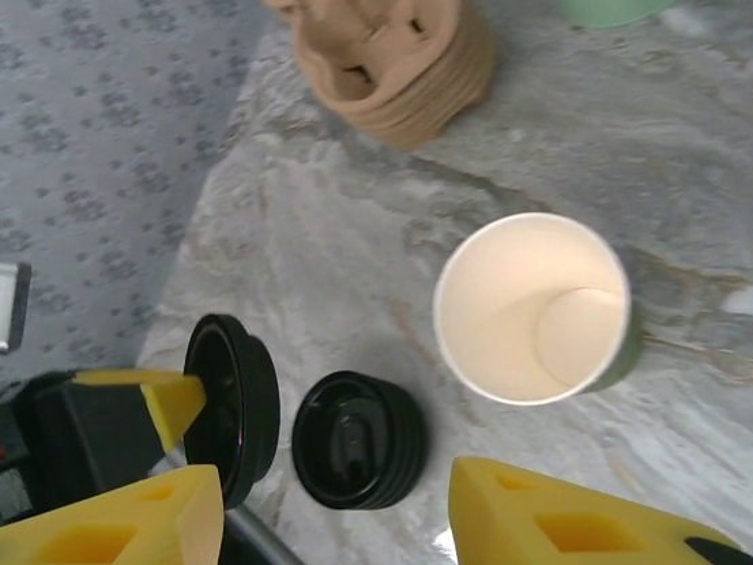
Would pushing the black round lid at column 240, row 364 toward the cup send it rightward in this image?
[1] no
[2] yes
Answer:
2
If the image gets a direction arrow showing which way the cup must move to reach the gripper, does it point right or left?
[1] left
[2] right
Answer:
1
Should the camera pan right to bring the black round lid to the centre of the shot?
[1] yes
[2] no
Answer:
2
Suppose you skip the cup except when it is nearer the camera than the black round lid. Do you skip the cup?
[1] yes
[2] no
Answer:
1
If an editor dragged the two together until they overlapped, respecting occlusion by depth, which of the cup or the black round lid would stay fully visible?
[1] the black round lid
[2] the cup
Answer:
1
